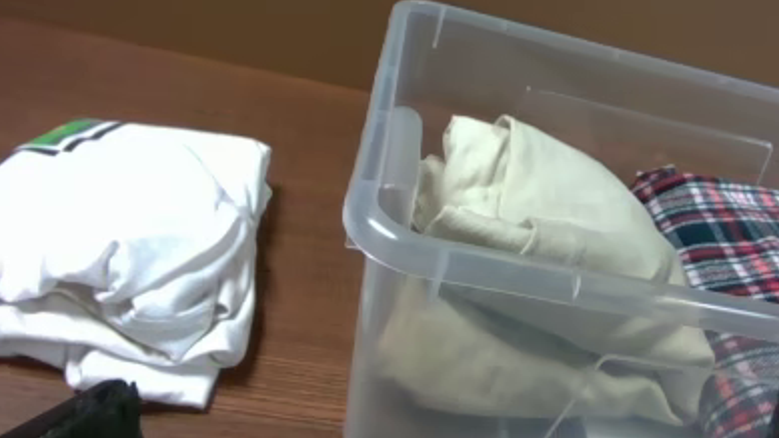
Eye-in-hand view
> What is the forward (approach-axis) distance from the jaw tips to the white garment located at x=83, y=255?
[A] 4.4 cm
[B] 10.6 cm
[C] 16.5 cm
[D] 6.9 cm
[C] 16.5 cm
> I'd like the distance from the camera to the plaid garment located at x=741, y=231.
[A] 78.6 cm
[B] 40.2 cm
[B] 40.2 cm
> does the gripper need to shift left to line up with the white garment located at x=83, y=255
[A] No
[B] Yes
[B] Yes
> what sideways move puts the gripper in line with the plaid garment located at x=741, y=231?
[A] left by 17.5 cm
[B] right by 17.5 cm
[B] right by 17.5 cm
